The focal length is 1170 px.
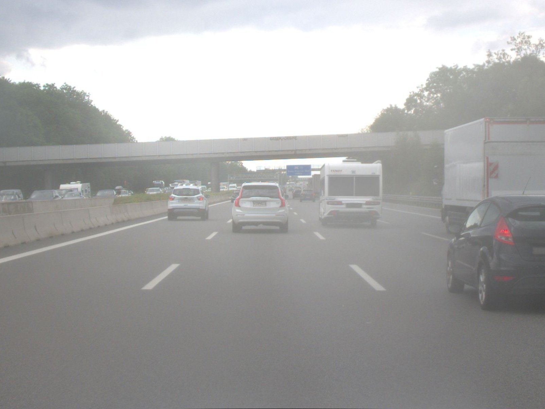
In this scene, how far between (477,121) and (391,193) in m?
12.5

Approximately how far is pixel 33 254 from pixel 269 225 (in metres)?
12.7

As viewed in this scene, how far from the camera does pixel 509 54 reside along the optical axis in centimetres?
3181

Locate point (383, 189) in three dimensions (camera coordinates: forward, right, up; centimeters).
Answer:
(4457, 422, 56)

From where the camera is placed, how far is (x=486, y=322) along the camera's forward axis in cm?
1378

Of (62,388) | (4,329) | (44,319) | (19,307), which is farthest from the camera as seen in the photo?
(19,307)

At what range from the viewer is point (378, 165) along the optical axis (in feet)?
147

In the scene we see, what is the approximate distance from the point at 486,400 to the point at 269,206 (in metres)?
29.7

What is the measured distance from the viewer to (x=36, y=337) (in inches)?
491

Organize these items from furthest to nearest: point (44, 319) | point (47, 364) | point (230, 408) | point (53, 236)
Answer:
point (53, 236)
point (44, 319)
point (47, 364)
point (230, 408)

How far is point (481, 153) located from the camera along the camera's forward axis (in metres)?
31.8

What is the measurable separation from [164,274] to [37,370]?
1117cm

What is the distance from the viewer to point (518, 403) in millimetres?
8550

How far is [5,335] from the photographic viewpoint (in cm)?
1255

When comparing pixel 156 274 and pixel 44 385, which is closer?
pixel 44 385

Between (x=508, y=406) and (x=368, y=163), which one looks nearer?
(x=508, y=406)

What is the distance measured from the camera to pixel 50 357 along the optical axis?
10.8 metres

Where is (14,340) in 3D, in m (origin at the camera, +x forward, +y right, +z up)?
(12.13, -2.68, -1.40)

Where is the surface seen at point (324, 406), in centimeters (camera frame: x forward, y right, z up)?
(832, 37, -143)

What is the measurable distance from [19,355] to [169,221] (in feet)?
150

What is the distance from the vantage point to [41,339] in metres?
12.2

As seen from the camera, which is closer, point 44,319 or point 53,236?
point 44,319

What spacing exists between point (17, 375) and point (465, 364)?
13.1 ft
